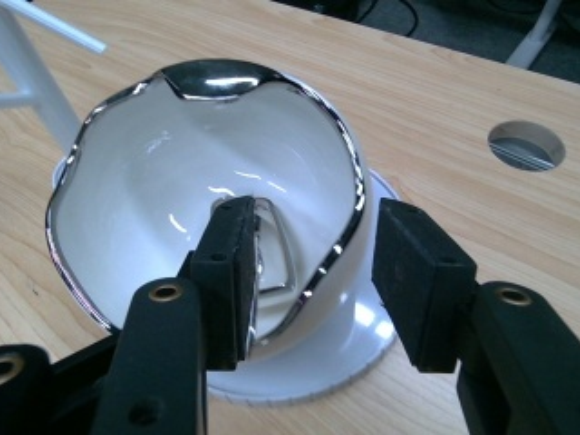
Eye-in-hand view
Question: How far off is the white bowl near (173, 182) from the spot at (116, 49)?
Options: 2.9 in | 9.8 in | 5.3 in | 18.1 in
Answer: 9.8 in

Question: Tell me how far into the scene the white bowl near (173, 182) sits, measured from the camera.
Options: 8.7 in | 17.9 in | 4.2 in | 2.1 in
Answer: 8.7 in

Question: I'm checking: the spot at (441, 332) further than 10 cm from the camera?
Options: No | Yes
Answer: No

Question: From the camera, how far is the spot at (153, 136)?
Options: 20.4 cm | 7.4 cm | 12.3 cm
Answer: 20.4 cm

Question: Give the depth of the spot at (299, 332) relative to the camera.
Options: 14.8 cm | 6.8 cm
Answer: 14.8 cm

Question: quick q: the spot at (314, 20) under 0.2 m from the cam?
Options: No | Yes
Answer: No

